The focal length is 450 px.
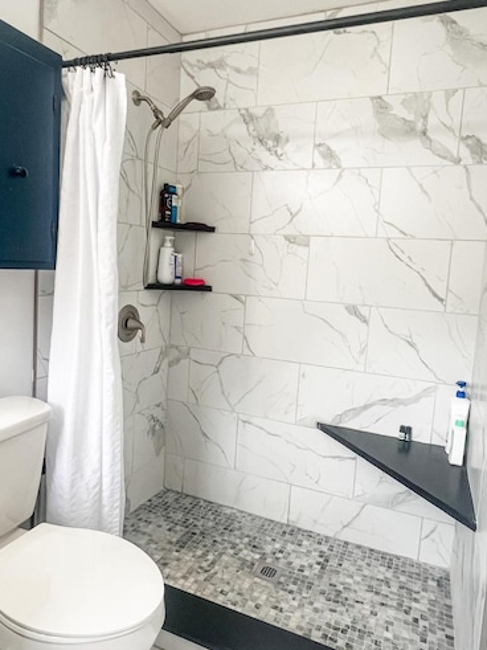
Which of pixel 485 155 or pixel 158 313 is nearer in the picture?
pixel 485 155

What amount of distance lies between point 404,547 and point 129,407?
1371mm

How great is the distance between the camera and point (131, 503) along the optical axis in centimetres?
222

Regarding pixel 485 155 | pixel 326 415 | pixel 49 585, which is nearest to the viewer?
pixel 49 585

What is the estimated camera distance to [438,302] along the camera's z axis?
188 centimetres

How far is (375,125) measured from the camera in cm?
190

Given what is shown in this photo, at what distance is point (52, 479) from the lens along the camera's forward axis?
154cm

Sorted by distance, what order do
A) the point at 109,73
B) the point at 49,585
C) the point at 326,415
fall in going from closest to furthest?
the point at 49,585
the point at 109,73
the point at 326,415

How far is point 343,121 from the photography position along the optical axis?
1.95 metres

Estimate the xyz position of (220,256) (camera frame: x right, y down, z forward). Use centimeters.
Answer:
(-12, -35, 223)

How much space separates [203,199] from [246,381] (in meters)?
0.94

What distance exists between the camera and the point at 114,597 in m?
1.12

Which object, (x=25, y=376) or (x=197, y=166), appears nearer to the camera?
(x=25, y=376)

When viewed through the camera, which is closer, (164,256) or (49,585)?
(49,585)

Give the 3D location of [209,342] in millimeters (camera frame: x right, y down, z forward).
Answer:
(-175, 82, 2292)

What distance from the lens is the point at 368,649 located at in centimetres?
152

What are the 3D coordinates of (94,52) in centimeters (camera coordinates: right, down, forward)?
(-58, -106, 169)

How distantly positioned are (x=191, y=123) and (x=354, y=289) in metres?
1.16

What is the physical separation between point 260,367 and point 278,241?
610 mm

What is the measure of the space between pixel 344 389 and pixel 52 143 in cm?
152

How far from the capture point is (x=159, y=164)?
7.03 ft

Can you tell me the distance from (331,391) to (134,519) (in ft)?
3.67

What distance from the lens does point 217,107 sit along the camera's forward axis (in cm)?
216
